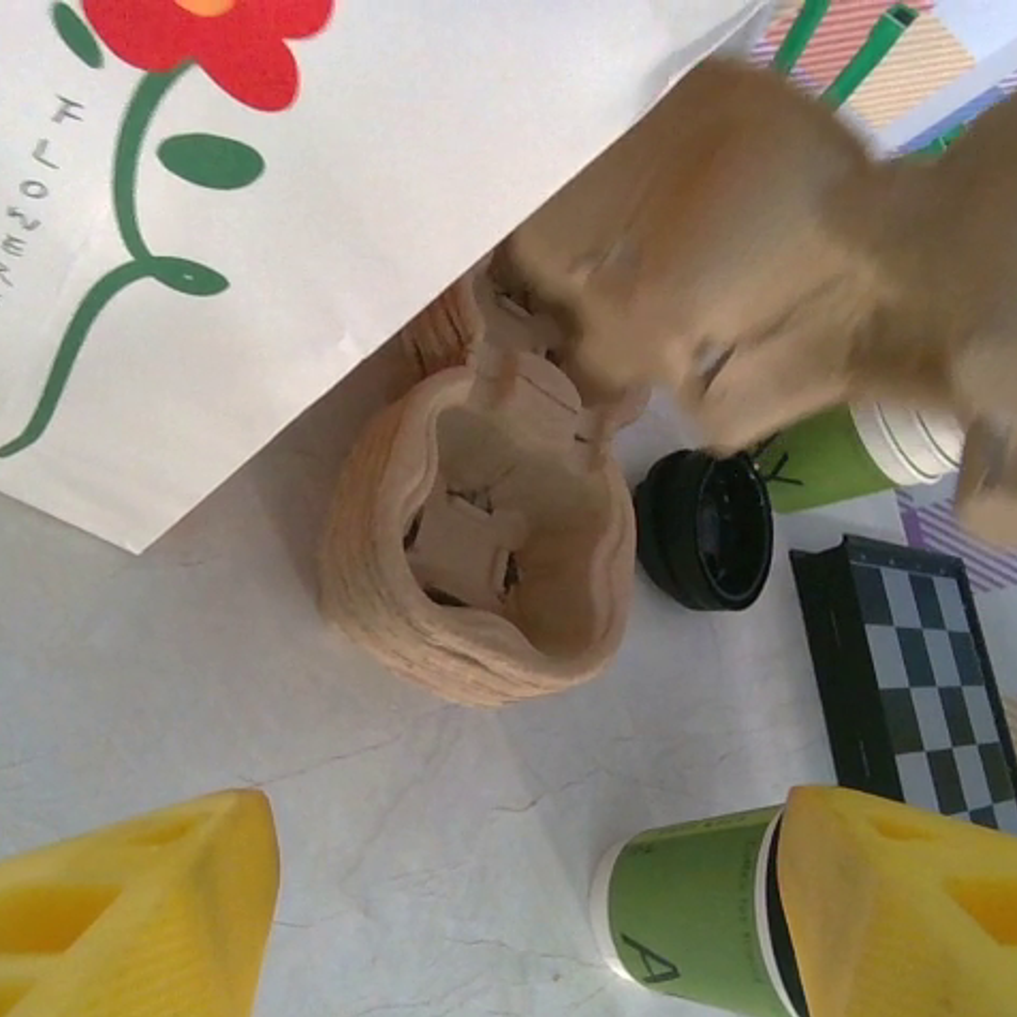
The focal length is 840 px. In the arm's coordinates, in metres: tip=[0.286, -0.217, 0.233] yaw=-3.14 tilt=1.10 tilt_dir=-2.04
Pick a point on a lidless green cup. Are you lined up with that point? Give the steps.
Lidless green cup: pixel (686, 909)
Spot straight below the gripper: (18, 895)
Gap right in the image: about 0.216 m
Gap up in the image: about -0.001 m
Image right, in the arm's axes = (cos(yaw), sin(yaw)) = (cos(-3.14), sin(-3.14)) = (-1.000, -0.002)
Image up, in the arm's axes = (-sin(yaw), cos(yaw)) = (0.002, -1.000)
Move = gap right * image right + gap up * image up = 0.216 * (-1.000, -0.002) + (-0.001) * (0.002, -1.000) = (-0.216, 0.001) m
Goal = tip + move = (0.286, -0.217) + (-0.216, 0.001) = (0.070, -0.216) m
Distance to move = sqrt((-0.216)^2 + 0.001^2) = 0.216 m
Lined up (within 0.02 m)? 0.216 >= 0.02, so no
